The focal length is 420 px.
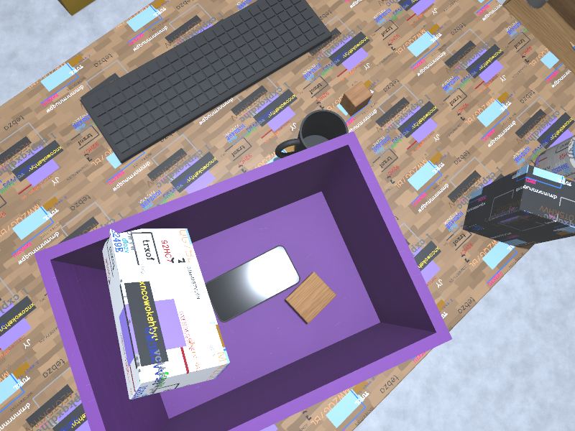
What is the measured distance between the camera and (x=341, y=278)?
0.679m

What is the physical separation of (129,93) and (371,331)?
1.802 ft

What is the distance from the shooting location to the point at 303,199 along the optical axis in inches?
27.61

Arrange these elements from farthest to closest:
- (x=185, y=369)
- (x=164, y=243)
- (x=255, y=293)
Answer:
(x=255, y=293), (x=164, y=243), (x=185, y=369)

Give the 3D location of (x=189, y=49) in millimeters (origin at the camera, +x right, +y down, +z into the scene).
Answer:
(-170, -288, 727)

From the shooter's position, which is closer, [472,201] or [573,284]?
[472,201]

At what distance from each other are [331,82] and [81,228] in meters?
0.491

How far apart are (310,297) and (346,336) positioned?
0.295 feet

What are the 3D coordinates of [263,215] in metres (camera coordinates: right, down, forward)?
(-0.040, 0.001, 0.691)

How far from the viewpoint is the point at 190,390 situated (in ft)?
2.070

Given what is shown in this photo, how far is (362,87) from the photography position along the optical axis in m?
0.709

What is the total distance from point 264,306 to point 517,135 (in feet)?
1.779

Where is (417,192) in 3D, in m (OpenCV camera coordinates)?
(0.225, -0.040, 0.720)

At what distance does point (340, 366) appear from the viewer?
0.490 metres

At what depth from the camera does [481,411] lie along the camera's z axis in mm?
1430

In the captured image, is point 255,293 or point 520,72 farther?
point 520,72

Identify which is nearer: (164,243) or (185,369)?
(185,369)

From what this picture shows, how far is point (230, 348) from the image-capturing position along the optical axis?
0.647 m

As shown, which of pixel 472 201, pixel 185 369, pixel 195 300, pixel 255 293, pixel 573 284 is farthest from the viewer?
pixel 573 284

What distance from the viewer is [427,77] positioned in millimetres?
765

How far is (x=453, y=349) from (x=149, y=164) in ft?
4.098

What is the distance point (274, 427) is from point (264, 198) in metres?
0.347

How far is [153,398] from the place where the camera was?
591 mm
